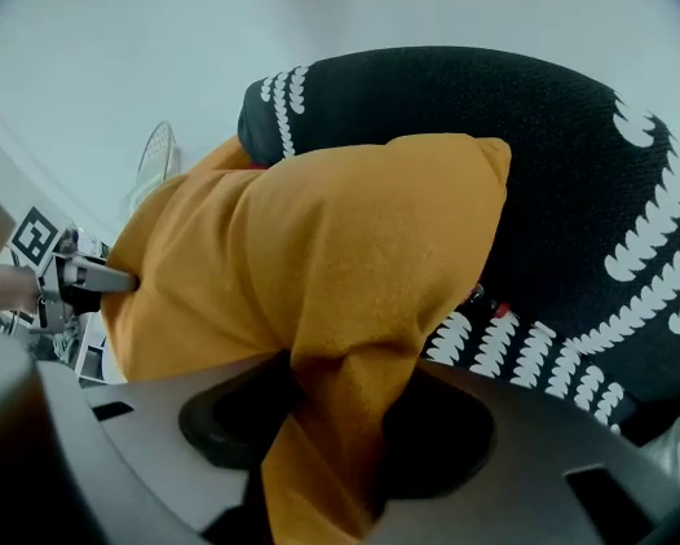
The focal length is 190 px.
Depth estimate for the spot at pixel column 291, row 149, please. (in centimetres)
38.9 cm
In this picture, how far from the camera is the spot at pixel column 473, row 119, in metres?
0.149 m
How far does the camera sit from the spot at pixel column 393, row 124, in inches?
8.4 in
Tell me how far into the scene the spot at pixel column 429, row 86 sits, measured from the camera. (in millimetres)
157 mm
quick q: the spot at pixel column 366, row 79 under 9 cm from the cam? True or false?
False
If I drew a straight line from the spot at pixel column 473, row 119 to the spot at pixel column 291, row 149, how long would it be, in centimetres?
37.1 cm
